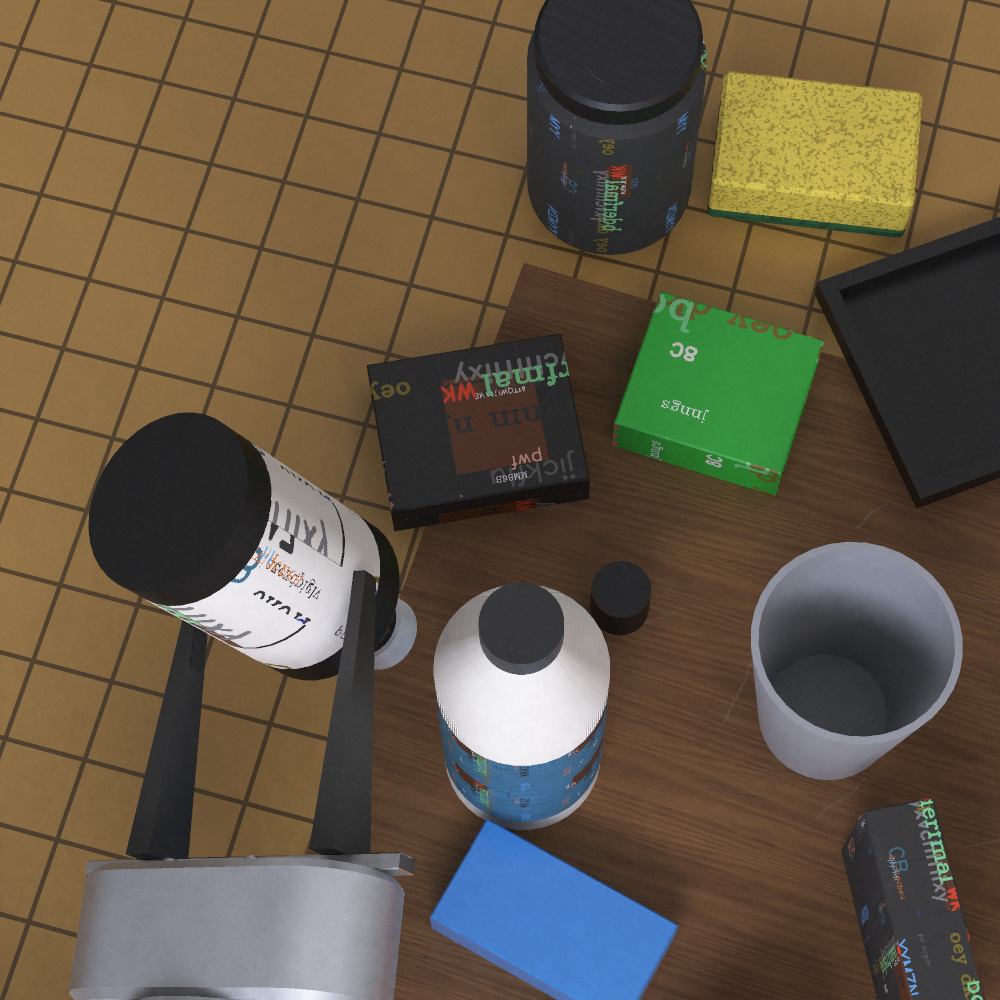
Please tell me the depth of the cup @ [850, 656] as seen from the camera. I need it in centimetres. 101.0
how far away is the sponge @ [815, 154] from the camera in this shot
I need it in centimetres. 106.6
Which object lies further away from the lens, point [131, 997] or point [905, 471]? point [905, 471]
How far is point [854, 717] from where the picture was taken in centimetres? 100.4
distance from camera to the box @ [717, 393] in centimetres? 103.2
